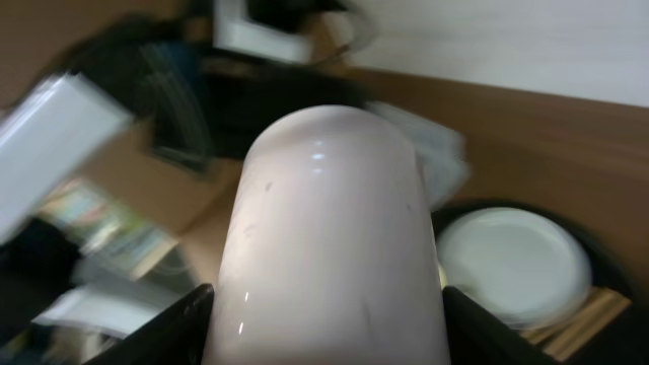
If I'm looking through this camera, how far away is the point at x=257, y=306?
Options: 71 mm | 141 mm | 36 mm | 282 mm
71 mm
If I'm looking through this camera, how far away is the point at x=132, y=281?
Options: 1733 mm | 647 mm | 1059 mm | 395 mm
395 mm
If I'm looking through this camera, how far away is the point at x=183, y=125?
Options: 190 mm | 135 mm
190 mm
If I'm looking through this camera, how far away is the point at x=520, y=152?
Options: 615 mm | 259 mm | 399 mm | 168 mm
615 mm
If I'm looking through this camera, how far away is the point at x=23, y=241?
Options: 311 mm | 674 mm
311 mm
If I'm looking through this camera, how far away is the point at x=367, y=315?
Options: 35 mm | 67 mm | 10 mm | 19 mm
67 mm
Any idea how far the point at x=183, y=125 is from the point at x=23, y=241?
Options: 254 mm | 46 mm | 144 mm | 81 mm
254 mm
The point at x=505, y=64 — depth?
Options: 182 mm | 92 mm | 361 mm | 713 mm
713 mm
